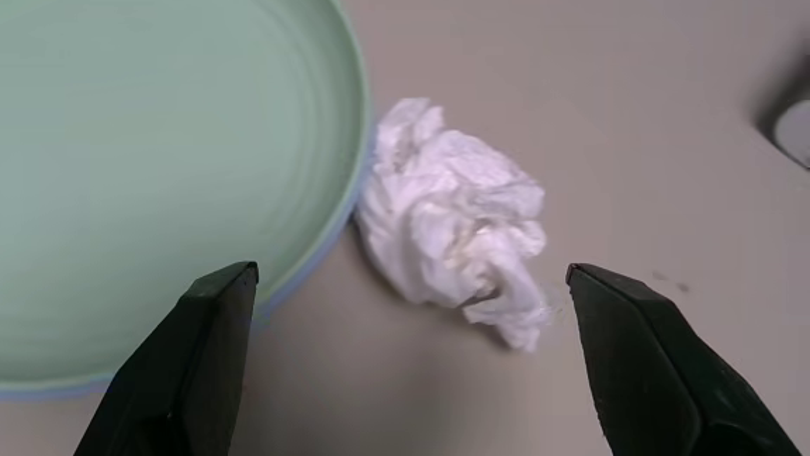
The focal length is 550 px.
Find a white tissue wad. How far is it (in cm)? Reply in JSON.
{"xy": [449, 209], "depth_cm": 17.8}
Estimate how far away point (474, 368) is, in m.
0.190
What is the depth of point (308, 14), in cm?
21.5
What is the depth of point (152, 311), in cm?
17.2
